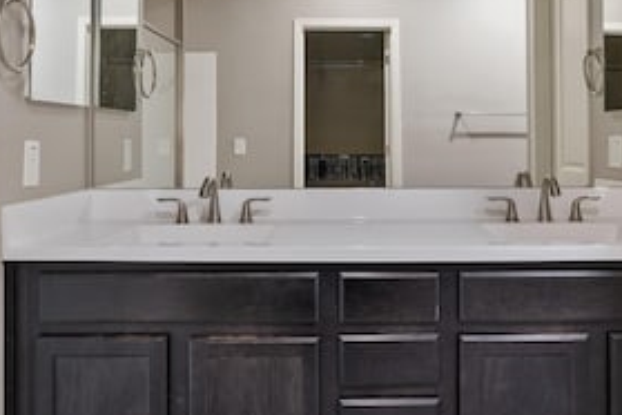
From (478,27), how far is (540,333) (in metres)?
1.03

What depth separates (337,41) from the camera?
2.59 m

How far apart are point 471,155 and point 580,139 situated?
0.35 meters

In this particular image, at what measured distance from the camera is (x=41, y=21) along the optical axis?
2227mm

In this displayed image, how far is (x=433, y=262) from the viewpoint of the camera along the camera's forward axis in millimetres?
2000

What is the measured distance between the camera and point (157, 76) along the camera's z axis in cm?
264

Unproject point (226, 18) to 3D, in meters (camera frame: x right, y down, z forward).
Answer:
(-0.27, -0.61, 2.61)

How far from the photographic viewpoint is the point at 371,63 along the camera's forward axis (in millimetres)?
2594

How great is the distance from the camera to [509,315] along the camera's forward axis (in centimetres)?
201

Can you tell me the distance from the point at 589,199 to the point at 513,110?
1.21ft

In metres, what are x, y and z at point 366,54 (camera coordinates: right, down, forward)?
(0.18, -0.49, 2.59)

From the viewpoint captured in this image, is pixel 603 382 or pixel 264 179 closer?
pixel 603 382

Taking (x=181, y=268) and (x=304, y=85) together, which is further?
(x=304, y=85)

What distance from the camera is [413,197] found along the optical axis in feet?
8.57

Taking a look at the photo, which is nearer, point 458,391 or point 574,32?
point 458,391

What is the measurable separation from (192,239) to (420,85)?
2.82 feet

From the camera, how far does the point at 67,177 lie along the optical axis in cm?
243

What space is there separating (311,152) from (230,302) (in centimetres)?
73

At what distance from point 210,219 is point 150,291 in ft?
1.80

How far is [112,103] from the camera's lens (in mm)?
2590

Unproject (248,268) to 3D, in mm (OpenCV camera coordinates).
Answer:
(-150, 147, 2037)
